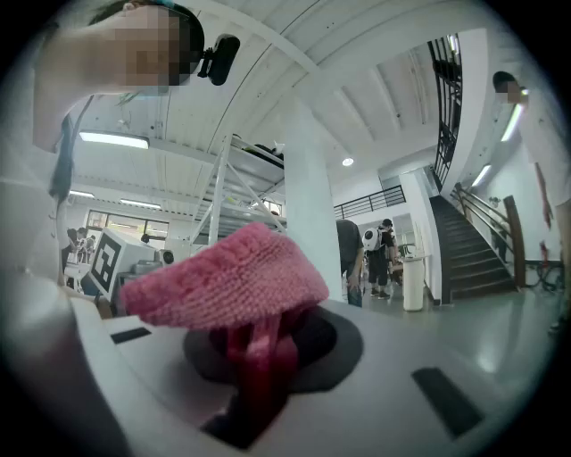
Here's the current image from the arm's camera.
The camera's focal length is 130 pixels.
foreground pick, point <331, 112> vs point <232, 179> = point <232, 179>
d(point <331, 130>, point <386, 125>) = 2.41 m
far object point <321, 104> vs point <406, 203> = point <406, 203>
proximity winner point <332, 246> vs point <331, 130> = point <332, 246>
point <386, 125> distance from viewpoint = 3.91 m
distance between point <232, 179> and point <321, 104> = 4.75 m
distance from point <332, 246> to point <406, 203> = 5.64 m
